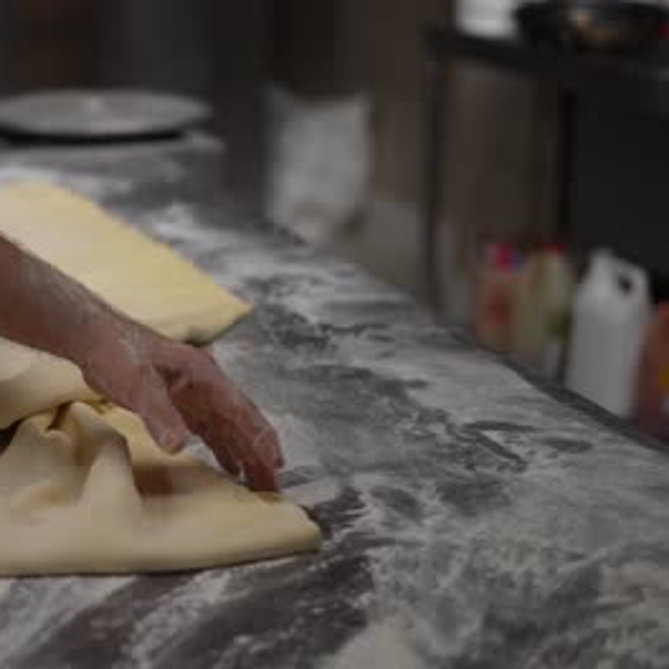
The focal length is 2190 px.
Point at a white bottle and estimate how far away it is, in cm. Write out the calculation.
Position in the image: (609, 333)
Edges: (604, 406), (614, 257)
Size in the image = sqrt((614 - 604)**2 + (406 - 257)**2) = 149 px
Actual size ~ 22.1 cm
Depth = focal length * actual size / size in the image = 2190 * 22.1 / 149 = 324.8 cm
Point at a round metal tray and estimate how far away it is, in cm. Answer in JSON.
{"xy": [95, 115], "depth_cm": 331.6}
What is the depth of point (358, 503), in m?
1.779
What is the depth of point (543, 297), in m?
3.482
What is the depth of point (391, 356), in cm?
210.2
